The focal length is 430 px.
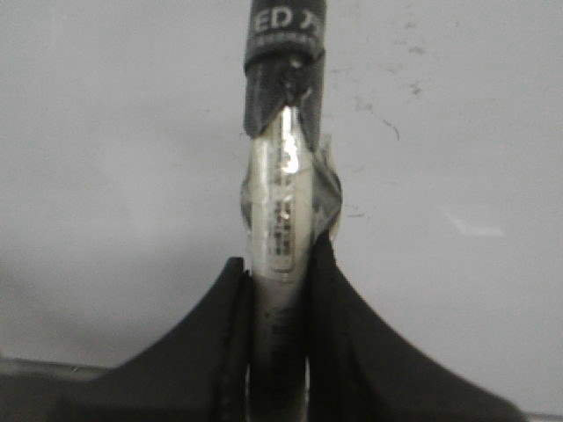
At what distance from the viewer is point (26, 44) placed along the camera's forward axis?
224 mm

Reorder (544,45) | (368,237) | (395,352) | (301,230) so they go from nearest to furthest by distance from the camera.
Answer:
(395,352) → (301,230) → (544,45) → (368,237)

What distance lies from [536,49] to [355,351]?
0.576 feet

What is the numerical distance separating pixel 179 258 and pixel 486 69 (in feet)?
0.672

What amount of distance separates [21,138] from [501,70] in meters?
0.257

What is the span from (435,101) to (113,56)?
161 millimetres

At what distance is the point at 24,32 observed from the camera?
221 mm

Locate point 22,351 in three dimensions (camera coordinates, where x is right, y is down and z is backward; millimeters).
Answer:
(-208, 128, -347)

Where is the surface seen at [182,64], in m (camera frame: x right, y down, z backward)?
(-0.050, -0.064, -0.217)

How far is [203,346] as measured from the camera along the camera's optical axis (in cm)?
7.5

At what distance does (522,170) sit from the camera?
0.712 ft

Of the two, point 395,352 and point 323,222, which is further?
point 323,222

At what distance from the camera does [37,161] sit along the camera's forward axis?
258mm

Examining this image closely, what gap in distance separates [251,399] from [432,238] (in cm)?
16.4

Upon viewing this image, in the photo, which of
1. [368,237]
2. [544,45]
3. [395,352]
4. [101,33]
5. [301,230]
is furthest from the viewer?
[368,237]

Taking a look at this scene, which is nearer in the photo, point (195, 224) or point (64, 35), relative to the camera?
point (64, 35)

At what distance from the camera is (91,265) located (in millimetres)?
293

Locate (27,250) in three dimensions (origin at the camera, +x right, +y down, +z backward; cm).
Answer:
(-17.2, 4.0, -29.3)

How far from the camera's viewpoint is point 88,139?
0.246 m

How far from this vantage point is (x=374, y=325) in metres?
0.086

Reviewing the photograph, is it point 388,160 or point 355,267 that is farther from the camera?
point 355,267

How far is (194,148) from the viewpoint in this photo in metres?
0.239

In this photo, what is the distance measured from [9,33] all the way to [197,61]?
0.327 ft
